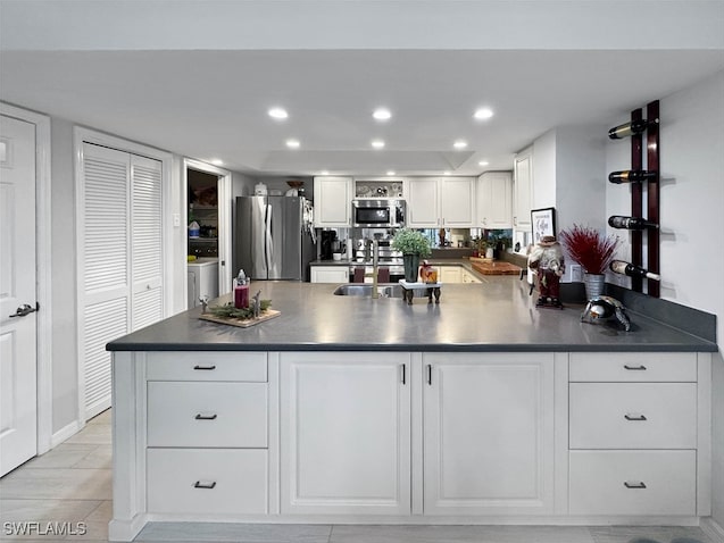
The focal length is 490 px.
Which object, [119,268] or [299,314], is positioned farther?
[119,268]

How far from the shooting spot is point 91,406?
138 inches

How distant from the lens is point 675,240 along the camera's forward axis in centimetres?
243

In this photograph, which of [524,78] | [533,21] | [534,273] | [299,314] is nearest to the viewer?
[533,21]

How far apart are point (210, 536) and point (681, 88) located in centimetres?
300

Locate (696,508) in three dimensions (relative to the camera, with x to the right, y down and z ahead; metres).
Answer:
(1.44, 1.02, 2.14)

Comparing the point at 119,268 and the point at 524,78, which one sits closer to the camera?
the point at 524,78

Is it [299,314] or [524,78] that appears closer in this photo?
[524,78]

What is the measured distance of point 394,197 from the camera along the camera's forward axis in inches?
256

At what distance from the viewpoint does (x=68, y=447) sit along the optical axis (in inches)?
121

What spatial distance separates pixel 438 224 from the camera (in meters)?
6.46

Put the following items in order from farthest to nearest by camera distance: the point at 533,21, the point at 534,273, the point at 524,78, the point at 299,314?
the point at 534,273 → the point at 299,314 → the point at 524,78 → the point at 533,21

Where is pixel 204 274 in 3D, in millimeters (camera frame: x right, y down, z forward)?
(-1719, 31, 5381)

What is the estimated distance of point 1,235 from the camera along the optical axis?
8.88 feet

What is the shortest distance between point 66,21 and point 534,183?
3.08 m

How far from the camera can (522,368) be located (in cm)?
212

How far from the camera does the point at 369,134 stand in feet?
11.6

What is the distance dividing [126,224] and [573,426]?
11.2ft

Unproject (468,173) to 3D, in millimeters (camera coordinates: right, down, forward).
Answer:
(1320, -1215, 6104)

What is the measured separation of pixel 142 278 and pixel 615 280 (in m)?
3.56

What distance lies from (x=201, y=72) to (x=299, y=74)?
0.43 metres

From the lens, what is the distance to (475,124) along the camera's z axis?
3.22 meters

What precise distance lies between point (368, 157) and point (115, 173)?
2.70 meters
